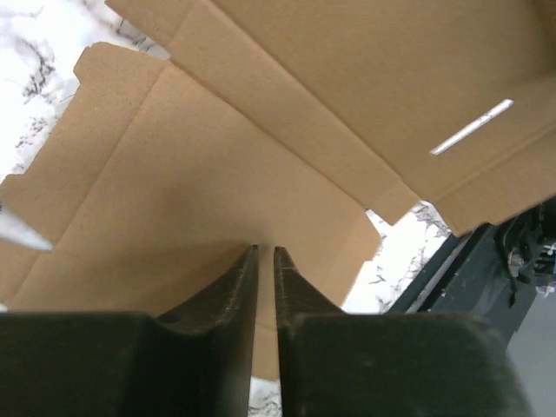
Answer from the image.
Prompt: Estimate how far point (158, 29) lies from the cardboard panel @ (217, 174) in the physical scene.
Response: About 5.9 cm, straight-line.

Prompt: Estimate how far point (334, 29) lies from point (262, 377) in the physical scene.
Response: About 16.4 cm, straight-line.

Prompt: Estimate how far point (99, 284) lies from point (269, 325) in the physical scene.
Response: About 8.3 cm, straight-line.

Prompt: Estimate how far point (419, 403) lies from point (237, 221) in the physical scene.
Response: About 13.2 cm, straight-line.

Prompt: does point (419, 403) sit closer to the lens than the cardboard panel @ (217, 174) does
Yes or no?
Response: yes

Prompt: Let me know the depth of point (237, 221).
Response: Depth: 15.7 cm.

